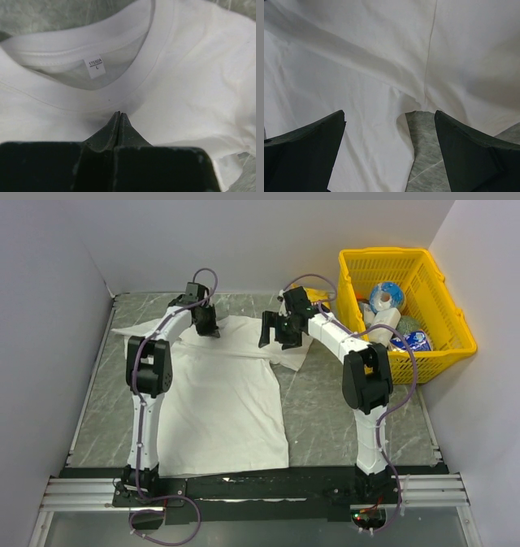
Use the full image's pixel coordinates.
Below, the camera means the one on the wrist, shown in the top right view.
**Should the jaws be shifted right to match up with the sleeve at (464, 48)?
A) No
B) Yes**
B) Yes

**Given the gripper's current pointing direction, how far ahead of the fingertips is the sleeve at (464, 48)?
A) 6.6cm
B) 3.7cm**
A) 6.6cm

